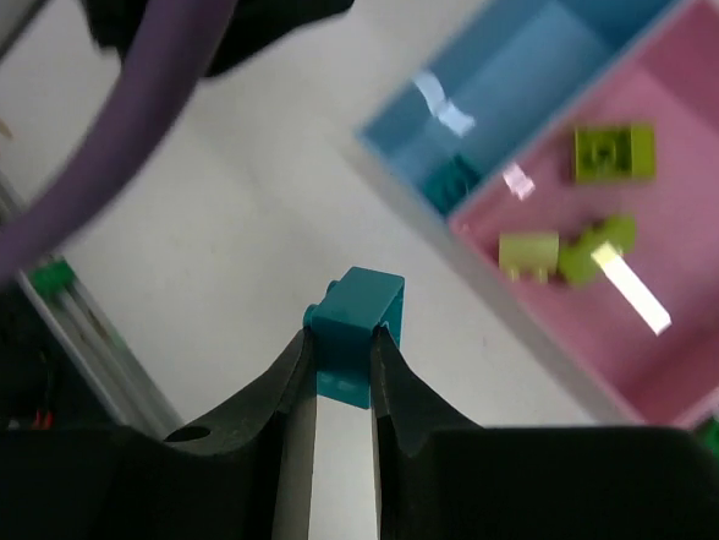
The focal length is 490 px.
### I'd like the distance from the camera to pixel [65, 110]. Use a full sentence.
Relative to the camera, pixel [65, 110] sits at a depth of 416 mm.

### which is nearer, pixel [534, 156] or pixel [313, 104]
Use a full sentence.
Looking at pixel [534, 156] and pixel [313, 104], the camera sits closer to pixel [534, 156].

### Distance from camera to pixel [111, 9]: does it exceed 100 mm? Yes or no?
yes

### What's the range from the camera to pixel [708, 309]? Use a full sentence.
The depth of pixel [708, 309] is 283 mm.

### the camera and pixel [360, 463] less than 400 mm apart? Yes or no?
yes

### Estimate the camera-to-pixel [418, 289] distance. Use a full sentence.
The range from the camera to pixel [418, 289] is 332 mm.

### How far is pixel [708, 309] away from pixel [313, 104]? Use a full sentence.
Pixel [708, 309] and pixel [313, 104] sit about 292 mm from each other.

